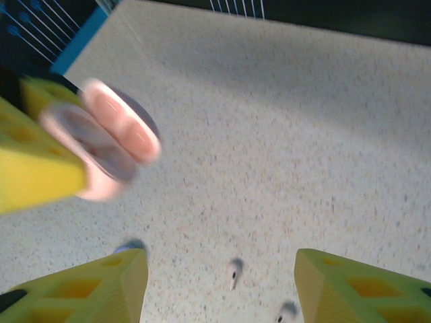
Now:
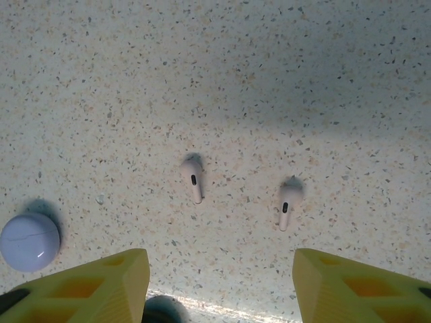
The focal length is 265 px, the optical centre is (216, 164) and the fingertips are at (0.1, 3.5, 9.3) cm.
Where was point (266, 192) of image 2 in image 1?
[273, 304]
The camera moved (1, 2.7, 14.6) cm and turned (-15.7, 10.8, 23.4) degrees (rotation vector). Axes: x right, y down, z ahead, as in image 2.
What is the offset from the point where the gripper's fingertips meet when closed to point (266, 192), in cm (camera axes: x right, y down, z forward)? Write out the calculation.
In image 1: (273, 304)
Lens distortion: small
Without the rotation = (273, 304) rotated by (15.7, -10.8, -23.4) degrees = (252, 200)
Shift in x = 252 - 266 = -14 px
Pixels from centre = 252 - 216 = 36 px
Depth = (focal length * move right - pixels from centre * move ahead) / shift = (265 * 1 - 36 * 14.6) / (-14) = (265 - 525.6) / (-14) = -260.6 / (-14) = 18.6 cm
Right of the camera = (x - centre x) * depth / focal length = (266 - 216) * 18.6 / 265 = 3.5 cm
Down from the camera = (y - centre y) * depth / focal length = (192 - 164) * 18.6 / 265 = 2.0 cm
From the fingertips = (right, down, depth) - fingertips = (3.5, 2.0, 18.6) - (0.1, 3.5, 9.3) = (3.4, -1.5, 9.3) cm
Between the fingers? no
